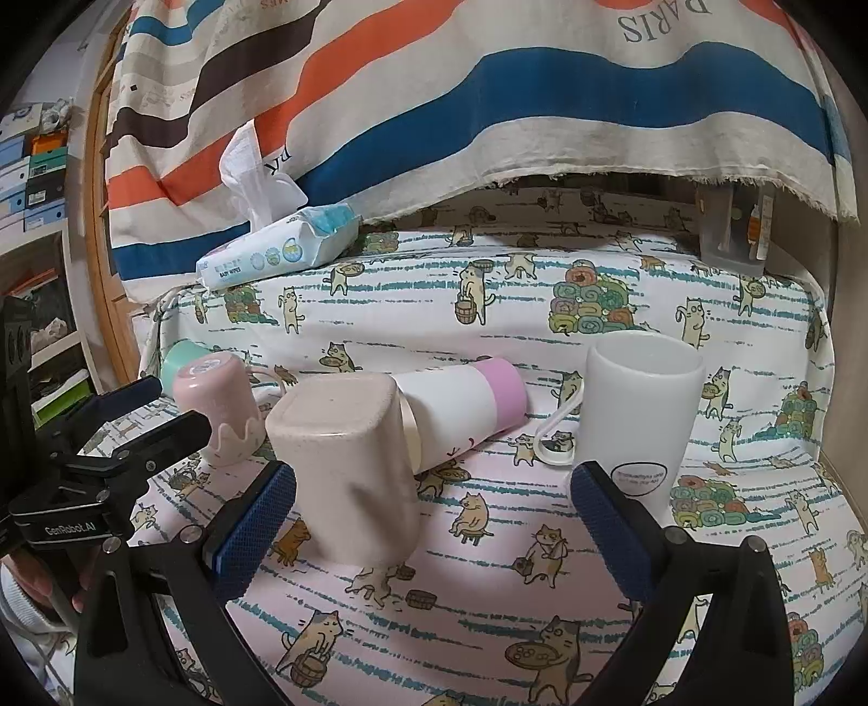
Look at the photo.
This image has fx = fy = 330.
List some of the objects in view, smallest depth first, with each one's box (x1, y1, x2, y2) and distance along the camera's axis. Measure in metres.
white mug: [534, 330, 705, 517]; 0.145 m
white mug: [393, 358, 527, 473]; 0.233 m
pink mug: [173, 351, 286, 467]; 0.253 m
wet wipes pack: [196, 204, 360, 290]; 0.307 m

